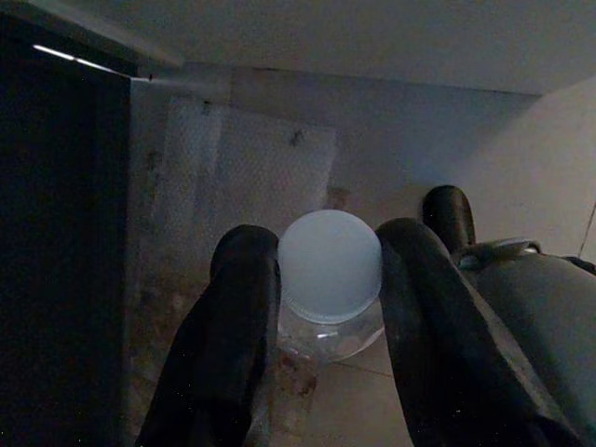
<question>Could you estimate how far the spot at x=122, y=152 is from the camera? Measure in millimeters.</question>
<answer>716 millimeters.</answer>
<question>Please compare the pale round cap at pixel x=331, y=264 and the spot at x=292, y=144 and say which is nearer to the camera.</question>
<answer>The pale round cap at pixel x=331, y=264 is closer.</answer>
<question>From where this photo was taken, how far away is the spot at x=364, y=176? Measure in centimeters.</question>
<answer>Its depth is about 62.3 centimeters.</answer>
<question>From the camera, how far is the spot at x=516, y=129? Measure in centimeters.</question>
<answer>The spot at x=516, y=129 sits about 56.5 centimeters away.</answer>
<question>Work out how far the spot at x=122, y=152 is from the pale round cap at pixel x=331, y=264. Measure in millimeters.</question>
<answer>Roughly 725 millimeters.</answer>
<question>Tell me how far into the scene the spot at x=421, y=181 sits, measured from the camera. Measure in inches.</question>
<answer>The depth is 23.9 inches.</answer>
